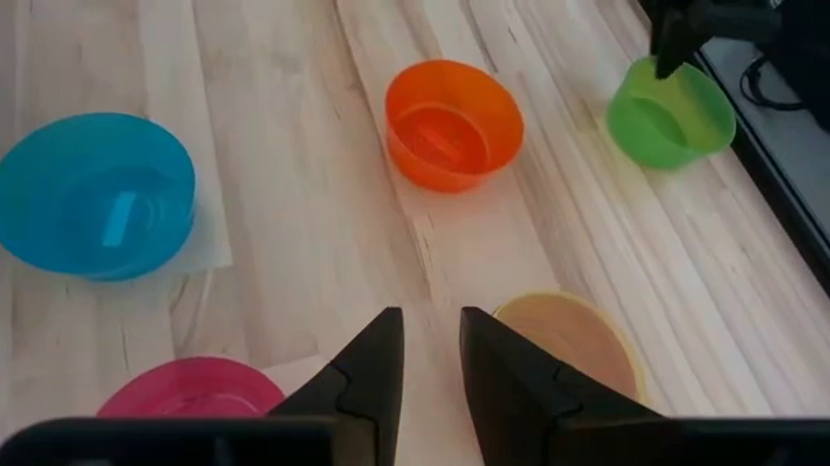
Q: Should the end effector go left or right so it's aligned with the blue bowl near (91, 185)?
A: Left, that's it.
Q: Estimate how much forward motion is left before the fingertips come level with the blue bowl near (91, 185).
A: Something like 22.3 centimeters.
